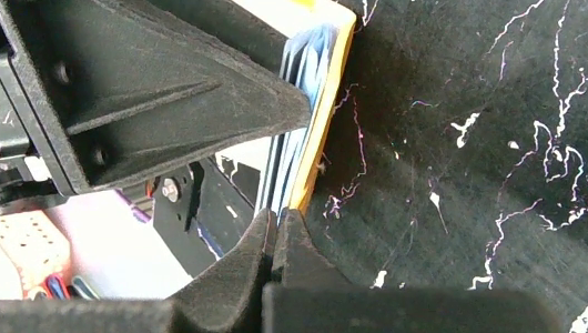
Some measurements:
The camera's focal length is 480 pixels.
Check: the spot at <195, 302> nearer than 31 mm to camera?
No.
Which has the larger distance to the camera, the spot at <521, 24> or the spot at <254, 26>? Reply in plain English.
It's the spot at <254, 26>.
Find the distance between the spot at <14, 104> and the camera. Reply in plain English.
Roughly 142 mm.
Can you tell how far the spot at <472, 248> is from the camera? Reply in plain English.
Around 195 mm.
Guess how far the spot at <454, 77> is from the lens. Reply in plain English.
About 182 mm.
